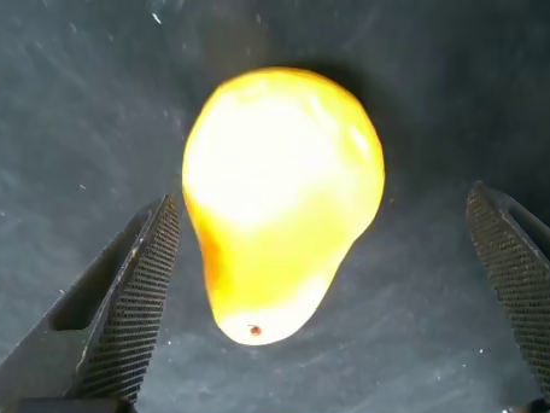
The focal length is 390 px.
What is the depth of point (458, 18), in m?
0.129
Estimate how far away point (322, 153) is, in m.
0.111
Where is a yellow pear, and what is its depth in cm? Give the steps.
Position in the image: (282, 158)
Edges: (193, 223), (384, 177)
Size in the image = √((384 − 193)² + (223 − 177)²) = 196 px
Actual size ≈ 6.1 cm
Depth = focal length × actual size / size in the image = 390 × 6.1 / 196 = 12.1 cm
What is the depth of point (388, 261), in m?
0.198
